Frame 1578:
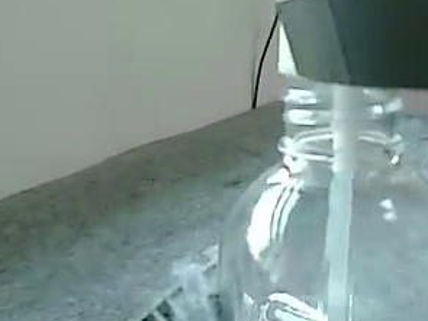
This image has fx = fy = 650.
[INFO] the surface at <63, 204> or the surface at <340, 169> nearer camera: The surface at <340, 169>
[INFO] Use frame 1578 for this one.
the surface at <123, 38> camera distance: 23 inches
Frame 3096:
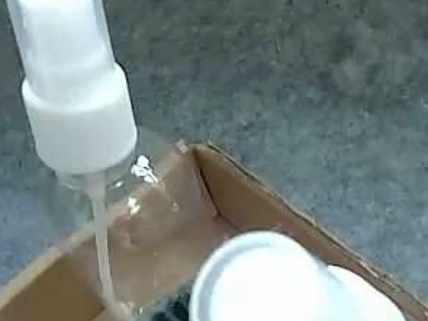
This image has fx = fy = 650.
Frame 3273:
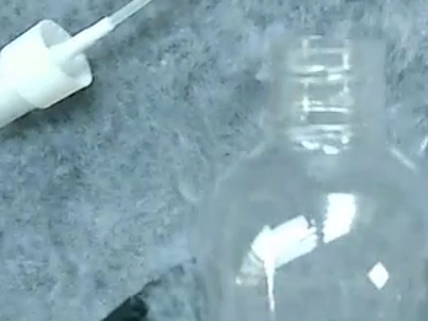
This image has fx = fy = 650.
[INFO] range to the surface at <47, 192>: 9 inches
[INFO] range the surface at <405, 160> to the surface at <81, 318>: 5 inches
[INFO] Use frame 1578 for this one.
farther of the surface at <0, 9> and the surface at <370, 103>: The surface at <0, 9>
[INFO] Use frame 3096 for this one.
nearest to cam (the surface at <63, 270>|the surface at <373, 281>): The surface at <373, 281>
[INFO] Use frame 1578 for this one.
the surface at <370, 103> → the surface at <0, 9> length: 18 inches
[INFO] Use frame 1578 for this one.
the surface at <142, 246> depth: 19 inches
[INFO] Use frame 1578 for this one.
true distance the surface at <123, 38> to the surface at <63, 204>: 6 inches
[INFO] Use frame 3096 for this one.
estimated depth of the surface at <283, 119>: 11 inches
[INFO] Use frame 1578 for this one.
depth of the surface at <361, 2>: 3 inches
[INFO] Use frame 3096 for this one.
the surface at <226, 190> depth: 9 inches
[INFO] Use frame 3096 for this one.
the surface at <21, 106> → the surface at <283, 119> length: 5 inches
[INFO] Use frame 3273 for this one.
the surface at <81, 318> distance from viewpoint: 9 inches
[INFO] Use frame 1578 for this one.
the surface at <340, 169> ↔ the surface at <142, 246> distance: 15 inches
